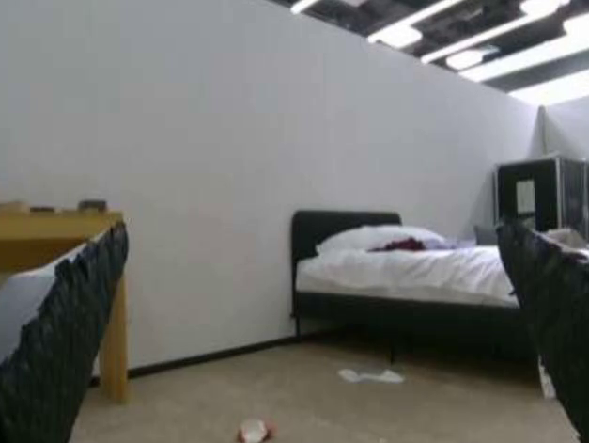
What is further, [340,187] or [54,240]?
[340,187]

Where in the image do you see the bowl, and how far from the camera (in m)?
(253, 431), 1.851 m

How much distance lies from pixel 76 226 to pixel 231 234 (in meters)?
1.218

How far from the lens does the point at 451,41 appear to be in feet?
26.147

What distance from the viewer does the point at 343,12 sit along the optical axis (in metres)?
7.192

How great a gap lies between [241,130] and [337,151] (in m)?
1.010

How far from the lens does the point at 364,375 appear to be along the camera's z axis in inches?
105.50

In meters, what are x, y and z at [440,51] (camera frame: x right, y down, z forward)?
(2.510, -2.200, 8.007)

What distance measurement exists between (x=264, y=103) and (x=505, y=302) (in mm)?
2052

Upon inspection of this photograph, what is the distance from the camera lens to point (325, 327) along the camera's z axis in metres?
3.873

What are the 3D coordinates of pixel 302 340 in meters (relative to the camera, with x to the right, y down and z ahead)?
(0.063, 0.731, 3.717)

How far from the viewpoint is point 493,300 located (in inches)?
95.74

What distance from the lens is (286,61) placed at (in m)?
3.747

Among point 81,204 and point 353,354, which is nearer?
point 81,204

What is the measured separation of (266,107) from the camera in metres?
3.591

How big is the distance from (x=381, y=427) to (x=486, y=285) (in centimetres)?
92.3

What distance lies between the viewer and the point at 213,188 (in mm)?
3264

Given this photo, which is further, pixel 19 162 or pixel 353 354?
pixel 353 354
